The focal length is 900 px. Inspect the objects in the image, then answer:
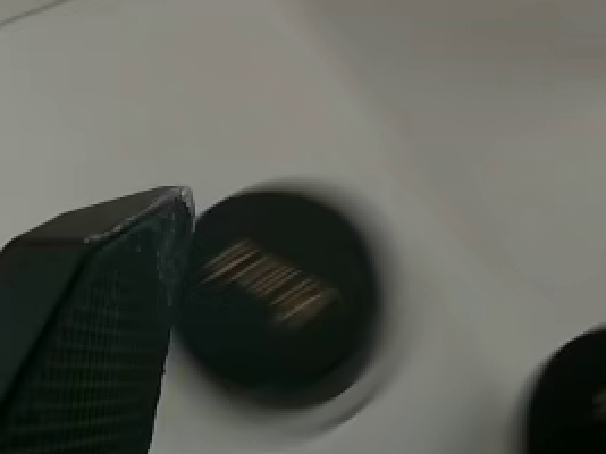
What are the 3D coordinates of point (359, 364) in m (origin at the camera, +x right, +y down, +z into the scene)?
(0.012, 0.027, 0.183)

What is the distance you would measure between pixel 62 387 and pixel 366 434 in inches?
5.21

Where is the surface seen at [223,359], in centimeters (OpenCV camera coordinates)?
(-1.5, 2.6, 18.4)

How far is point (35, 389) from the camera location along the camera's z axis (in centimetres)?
6.7

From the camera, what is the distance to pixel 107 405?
79mm

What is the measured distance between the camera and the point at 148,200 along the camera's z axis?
0.093 m

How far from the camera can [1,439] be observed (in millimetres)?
63

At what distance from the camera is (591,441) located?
0.469 feet

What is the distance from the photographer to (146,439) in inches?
3.55

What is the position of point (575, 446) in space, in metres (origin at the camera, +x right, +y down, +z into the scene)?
(0.044, 0.035, 0.144)

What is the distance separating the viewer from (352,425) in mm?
197

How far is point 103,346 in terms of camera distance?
7.8 cm

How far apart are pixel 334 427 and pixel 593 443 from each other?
0.068m

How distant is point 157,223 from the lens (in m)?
0.090
